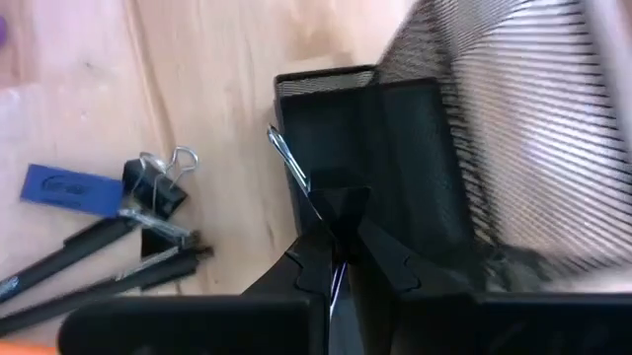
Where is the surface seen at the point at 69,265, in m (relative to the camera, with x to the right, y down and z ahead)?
(-0.129, 0.047, 0.167)

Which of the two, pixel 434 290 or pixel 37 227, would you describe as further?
pixel 37 227

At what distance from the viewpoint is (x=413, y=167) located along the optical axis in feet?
0.591

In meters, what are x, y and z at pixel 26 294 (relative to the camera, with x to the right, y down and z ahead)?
(-0.150, 0.061, 0.165)

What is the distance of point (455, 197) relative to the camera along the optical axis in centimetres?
17.3

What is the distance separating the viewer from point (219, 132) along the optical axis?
0.183 meters

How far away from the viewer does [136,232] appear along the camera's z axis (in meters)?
0.172

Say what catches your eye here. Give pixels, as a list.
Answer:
- thin blue pen (288, 159)

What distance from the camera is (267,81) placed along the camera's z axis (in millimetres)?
190

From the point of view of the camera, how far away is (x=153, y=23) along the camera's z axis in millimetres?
185

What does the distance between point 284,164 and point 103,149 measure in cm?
10.0

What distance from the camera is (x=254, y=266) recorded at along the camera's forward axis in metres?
0.178

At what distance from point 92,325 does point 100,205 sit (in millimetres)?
157

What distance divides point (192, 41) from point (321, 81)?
0.260 ft

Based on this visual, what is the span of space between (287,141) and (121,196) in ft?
0.307

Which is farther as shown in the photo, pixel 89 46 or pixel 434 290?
pixel 89 46

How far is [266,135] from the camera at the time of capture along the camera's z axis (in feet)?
0.613
